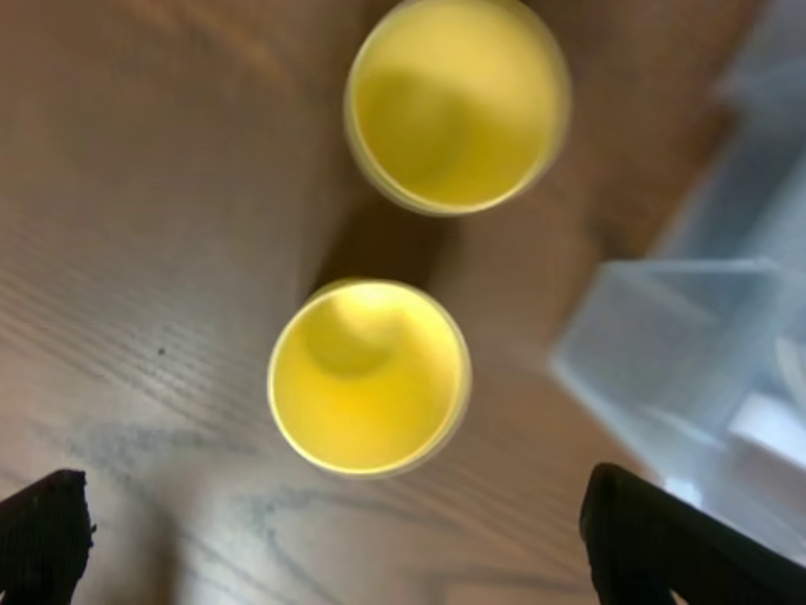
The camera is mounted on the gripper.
**Going 10 cm along the direction the fingers point: short of the yellow cup at 372,360 still?**
yes

**Tell me the sideways distance I'd have to cover to line up with the yellow cup at 372,360.**
right 2.5 cm

